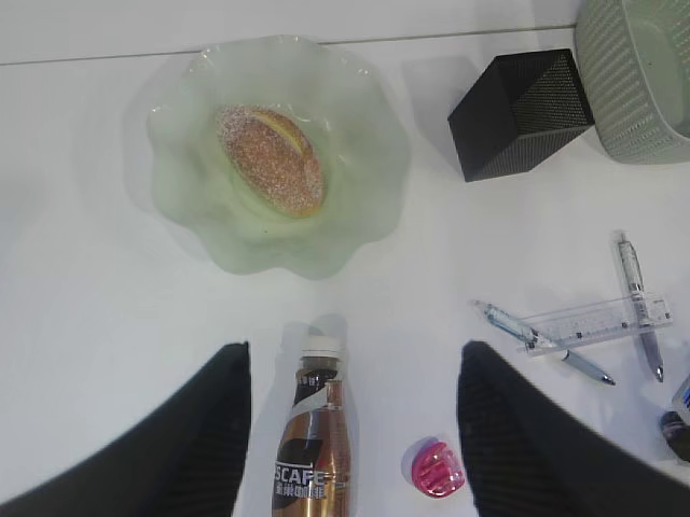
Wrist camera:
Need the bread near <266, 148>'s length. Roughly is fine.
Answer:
approx. 11cm
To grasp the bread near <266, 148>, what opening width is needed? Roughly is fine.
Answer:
approx. 6cm
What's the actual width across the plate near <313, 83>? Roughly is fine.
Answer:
approx. 21cm
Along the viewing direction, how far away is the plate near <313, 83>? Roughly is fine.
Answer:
approx. 48cm
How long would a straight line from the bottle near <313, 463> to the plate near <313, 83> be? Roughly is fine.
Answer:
approx. 32cm
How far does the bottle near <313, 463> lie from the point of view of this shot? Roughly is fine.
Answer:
approx. 38cm
